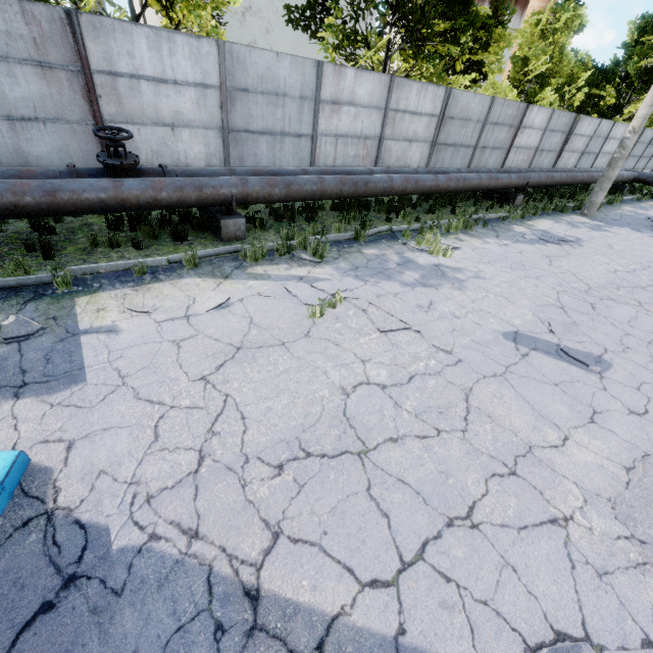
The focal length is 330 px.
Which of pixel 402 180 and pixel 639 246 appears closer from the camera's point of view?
pixel 402 180

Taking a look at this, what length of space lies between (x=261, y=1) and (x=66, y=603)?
8223 centimetres

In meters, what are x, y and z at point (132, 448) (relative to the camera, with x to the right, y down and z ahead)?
(-1.85, 1.16, 3.11)

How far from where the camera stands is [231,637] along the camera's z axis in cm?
213

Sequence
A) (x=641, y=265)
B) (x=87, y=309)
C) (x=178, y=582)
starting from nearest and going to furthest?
(x=178, y=582), (x=87, y=309), (x=641, y=265)

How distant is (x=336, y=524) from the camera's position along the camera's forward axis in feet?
9.05

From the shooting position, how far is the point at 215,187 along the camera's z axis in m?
6.69

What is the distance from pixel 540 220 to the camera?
12.5 metres

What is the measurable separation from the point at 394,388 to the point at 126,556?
3.08 m

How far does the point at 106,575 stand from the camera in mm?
2311

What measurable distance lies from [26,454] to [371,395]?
3385 millimetres

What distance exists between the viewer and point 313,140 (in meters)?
10.4

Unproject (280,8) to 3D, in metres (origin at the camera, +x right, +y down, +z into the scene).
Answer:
(-8.41, -57.58, 59.16)

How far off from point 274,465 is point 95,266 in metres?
4.84

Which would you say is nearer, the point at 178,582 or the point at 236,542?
the point at 178,582

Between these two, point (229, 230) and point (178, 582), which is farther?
point (229, 230)

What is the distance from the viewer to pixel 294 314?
5.29m

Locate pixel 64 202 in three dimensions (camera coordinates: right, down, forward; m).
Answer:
(-4.35, -2.06, 5.42)

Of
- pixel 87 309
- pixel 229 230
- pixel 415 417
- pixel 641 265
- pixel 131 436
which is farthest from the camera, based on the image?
pixel 641 265

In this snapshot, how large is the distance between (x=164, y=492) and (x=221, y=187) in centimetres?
589

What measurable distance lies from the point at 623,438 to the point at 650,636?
7.10ft

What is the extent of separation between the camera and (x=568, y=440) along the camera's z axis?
3.80 metres

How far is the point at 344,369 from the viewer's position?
14.3 feet
